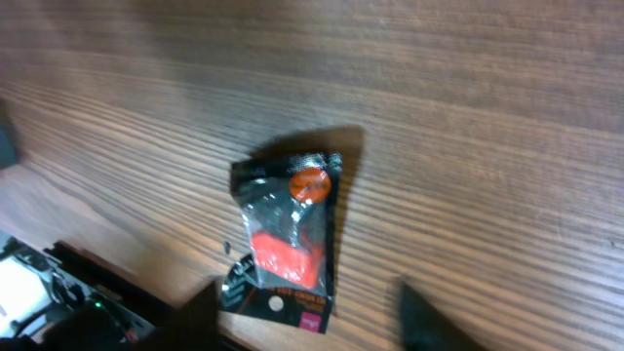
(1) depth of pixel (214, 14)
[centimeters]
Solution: 16.6 cm.
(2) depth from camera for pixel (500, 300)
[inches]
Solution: 6.4 in.
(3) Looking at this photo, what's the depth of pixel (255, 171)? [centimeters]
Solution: 17.3 cm.
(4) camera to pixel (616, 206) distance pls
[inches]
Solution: 4.8 in.
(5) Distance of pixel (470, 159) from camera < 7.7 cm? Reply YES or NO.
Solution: NO.
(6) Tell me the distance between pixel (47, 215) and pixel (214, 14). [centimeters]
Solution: 41.0 cm.
